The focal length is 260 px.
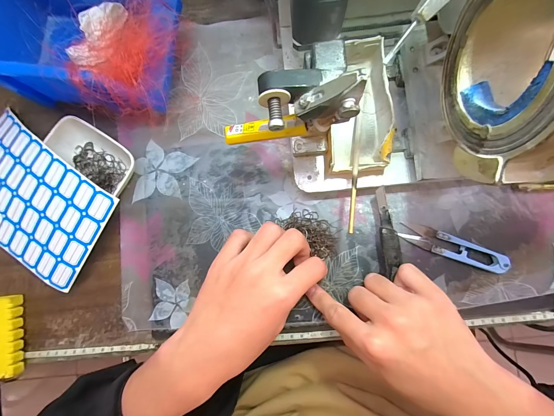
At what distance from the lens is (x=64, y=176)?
10.40 inches

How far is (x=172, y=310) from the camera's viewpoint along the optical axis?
277 mm

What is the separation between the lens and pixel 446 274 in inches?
10.56

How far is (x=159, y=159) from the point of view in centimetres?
29.1

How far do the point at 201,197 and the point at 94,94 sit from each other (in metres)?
0.13

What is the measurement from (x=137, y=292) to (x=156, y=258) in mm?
40

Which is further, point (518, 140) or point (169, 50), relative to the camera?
point (169, 50)

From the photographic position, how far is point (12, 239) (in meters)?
0.28

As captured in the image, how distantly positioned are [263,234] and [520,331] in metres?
1.08

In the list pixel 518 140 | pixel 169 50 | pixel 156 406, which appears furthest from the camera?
pixel 169 50

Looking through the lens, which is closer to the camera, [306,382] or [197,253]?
[197,253]

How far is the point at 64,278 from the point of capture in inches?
10.80

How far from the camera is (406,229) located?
271 mm

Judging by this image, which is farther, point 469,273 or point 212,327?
point 469,273

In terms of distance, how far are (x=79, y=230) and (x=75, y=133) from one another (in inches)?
4.28

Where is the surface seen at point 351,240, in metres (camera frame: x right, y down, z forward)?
(0.077, 0.034, 0.273)

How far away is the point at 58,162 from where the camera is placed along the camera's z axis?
265 mm

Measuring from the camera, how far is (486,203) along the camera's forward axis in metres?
0.27

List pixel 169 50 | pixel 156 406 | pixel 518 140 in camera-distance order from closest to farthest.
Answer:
pixel 518 140 < pixel 156 406 < pixel 169 50

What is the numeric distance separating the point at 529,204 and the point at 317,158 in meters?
0.22

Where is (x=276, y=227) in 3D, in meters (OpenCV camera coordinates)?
(0.000, 0.017, 0.226)

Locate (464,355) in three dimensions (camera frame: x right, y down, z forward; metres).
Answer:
(0.139, 0.109, 0.195)

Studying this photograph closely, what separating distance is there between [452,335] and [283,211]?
0.17 metres
